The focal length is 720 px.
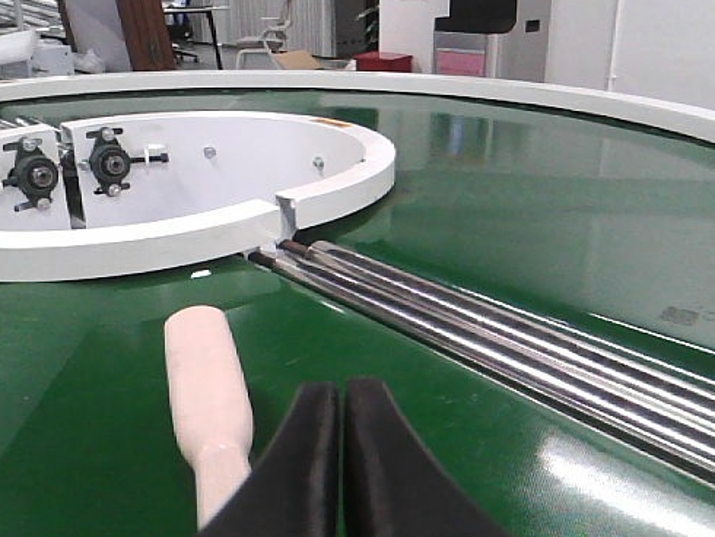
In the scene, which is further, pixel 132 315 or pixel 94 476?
pixel 132 315

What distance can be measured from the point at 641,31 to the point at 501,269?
306.6cm

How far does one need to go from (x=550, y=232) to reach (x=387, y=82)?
3.123 feet

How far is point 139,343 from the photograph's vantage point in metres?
0.517

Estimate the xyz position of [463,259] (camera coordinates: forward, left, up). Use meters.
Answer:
(0.671, -0.098, 0.009)

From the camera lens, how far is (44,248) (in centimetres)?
59.5

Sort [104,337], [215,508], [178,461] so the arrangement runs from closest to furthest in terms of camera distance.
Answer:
[215,508], [178,461], [104,337]

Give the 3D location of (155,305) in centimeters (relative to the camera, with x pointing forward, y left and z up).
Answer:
(57.4, 16.2, -3.0)

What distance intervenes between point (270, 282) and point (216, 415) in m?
0.294

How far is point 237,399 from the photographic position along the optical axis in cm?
34.5

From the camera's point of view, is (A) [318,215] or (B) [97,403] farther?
(A) [318,215]

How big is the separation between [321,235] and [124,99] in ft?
3.221

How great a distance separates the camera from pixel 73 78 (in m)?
1.572

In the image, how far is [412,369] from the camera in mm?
483

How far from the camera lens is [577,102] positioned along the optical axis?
1328mm

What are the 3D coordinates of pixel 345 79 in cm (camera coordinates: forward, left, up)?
(163.7, 2.8, 43.3)

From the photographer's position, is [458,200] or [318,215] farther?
[458,200]

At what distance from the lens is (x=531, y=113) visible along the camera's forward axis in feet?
4.383

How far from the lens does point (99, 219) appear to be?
1115 mm

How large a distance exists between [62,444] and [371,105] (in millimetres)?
1129

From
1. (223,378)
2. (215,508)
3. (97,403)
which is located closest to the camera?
(215,508)

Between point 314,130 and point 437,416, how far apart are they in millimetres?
706

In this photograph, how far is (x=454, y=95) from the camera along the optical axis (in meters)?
1.509
